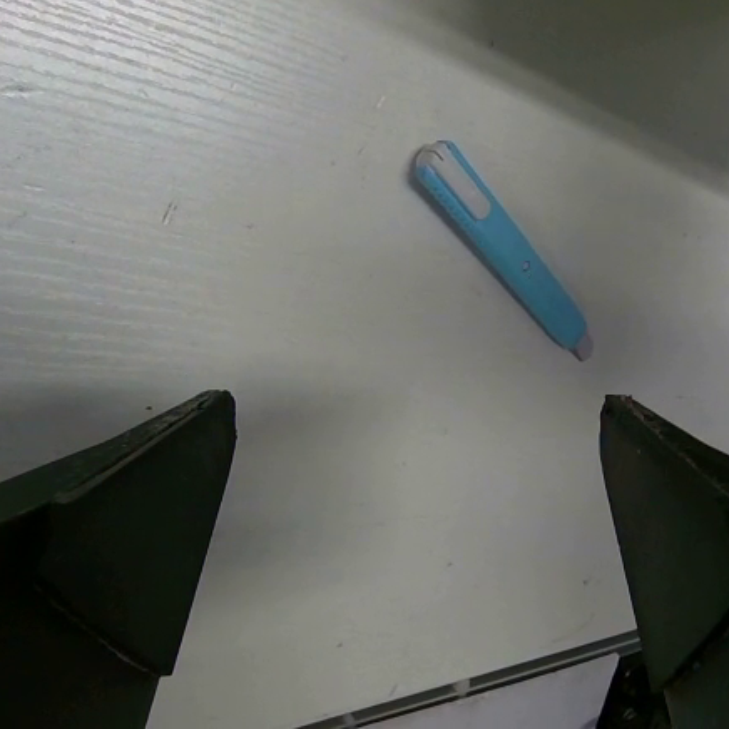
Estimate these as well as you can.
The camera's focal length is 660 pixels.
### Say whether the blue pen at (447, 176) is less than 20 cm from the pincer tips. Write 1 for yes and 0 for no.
1

